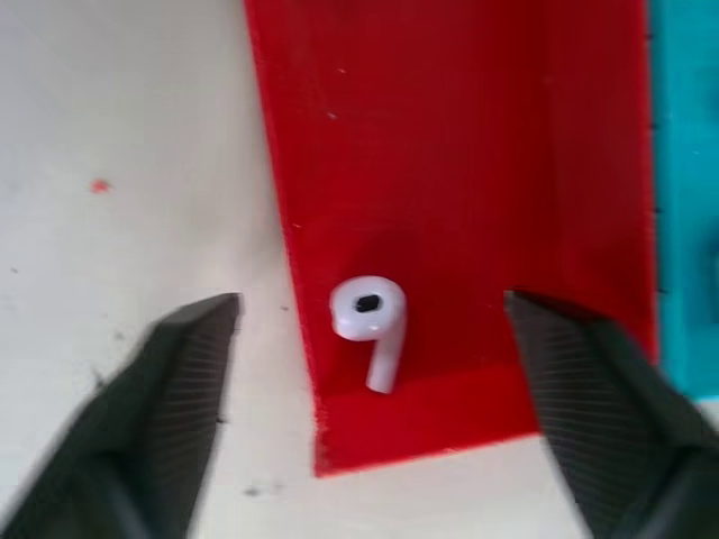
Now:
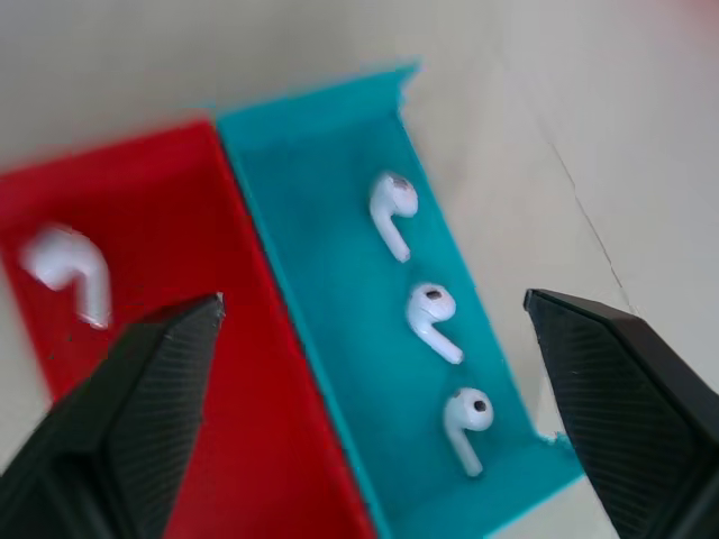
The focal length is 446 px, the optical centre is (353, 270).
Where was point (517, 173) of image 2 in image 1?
out of view
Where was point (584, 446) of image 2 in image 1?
on the gripper
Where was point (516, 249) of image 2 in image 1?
out of view
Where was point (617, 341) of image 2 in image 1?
on the gripper
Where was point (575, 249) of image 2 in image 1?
out of view
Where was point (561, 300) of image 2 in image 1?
on the gripper
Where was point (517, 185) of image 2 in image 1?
out of view
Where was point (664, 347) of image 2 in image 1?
on the gripper
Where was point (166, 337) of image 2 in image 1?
on the gripper
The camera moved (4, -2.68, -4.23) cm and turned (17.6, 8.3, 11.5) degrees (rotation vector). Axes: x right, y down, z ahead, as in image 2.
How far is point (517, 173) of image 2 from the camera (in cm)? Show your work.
Match in image 1: out of view, so can't triangulate
Depth by eye ~ 22.3 cm
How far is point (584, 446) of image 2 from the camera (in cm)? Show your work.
Match in image 1: it moves with the camera, so can't triangulate
Depth by eye ~ 8.1 cm
